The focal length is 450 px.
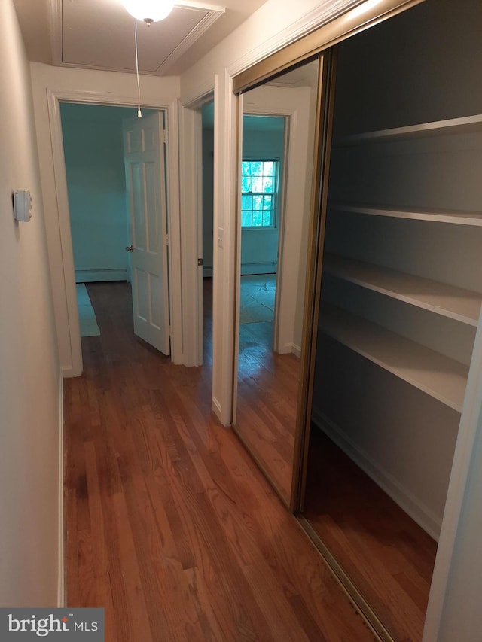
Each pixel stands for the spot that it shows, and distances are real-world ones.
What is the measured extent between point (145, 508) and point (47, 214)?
2.26 metres

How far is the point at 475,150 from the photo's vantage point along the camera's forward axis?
174 cm

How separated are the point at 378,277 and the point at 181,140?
82.9 inches

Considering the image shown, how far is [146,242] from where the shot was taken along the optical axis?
3998 mm

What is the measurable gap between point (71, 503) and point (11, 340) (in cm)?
147

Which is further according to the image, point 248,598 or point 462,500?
point 248,598

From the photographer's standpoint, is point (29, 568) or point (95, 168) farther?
point (95, 168)

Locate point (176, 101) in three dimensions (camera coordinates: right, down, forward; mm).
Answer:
(-489, -1664, 3381)

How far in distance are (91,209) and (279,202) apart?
5.17 metres

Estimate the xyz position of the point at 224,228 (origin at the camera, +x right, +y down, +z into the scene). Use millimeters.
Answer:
(-97, -554, 2664)

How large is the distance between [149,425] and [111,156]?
498cm

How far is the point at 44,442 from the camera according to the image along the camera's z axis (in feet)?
5.59

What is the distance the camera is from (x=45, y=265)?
284 cm

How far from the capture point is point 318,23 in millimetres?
1590

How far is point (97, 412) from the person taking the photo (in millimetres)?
3158

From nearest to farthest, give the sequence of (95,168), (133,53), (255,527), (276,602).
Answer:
(276,602) < (255,527) < (133,53) < (95,168)

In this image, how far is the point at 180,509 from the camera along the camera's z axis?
2254 mm

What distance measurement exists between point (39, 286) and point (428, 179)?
1880 millimetres

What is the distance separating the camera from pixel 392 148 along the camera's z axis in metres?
2.15

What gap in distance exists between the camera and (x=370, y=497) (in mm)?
2359

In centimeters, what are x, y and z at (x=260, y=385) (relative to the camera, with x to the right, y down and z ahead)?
(13, 42, 286)

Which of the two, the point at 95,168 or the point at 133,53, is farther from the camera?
the point at 95,168

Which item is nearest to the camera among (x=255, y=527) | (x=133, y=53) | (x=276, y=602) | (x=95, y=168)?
(x=276, y=602)
